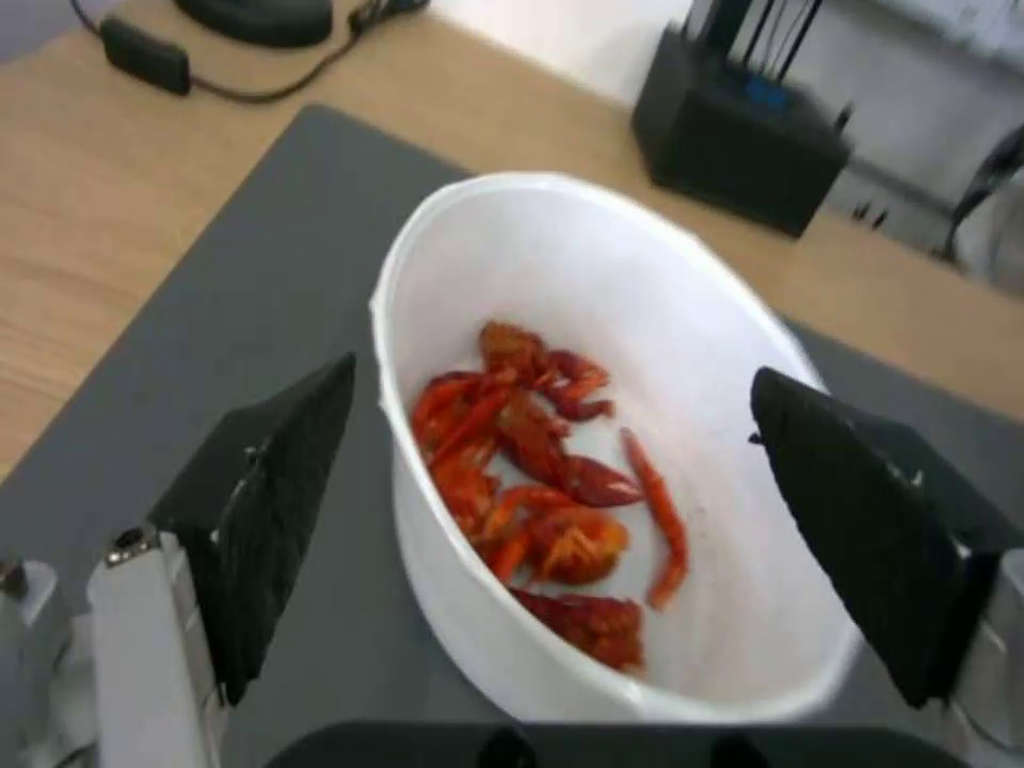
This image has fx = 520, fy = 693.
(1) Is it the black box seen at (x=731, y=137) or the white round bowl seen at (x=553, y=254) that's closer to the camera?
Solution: The white round bowl.
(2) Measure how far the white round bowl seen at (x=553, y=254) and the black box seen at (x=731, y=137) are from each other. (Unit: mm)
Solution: About 333 millimeters.
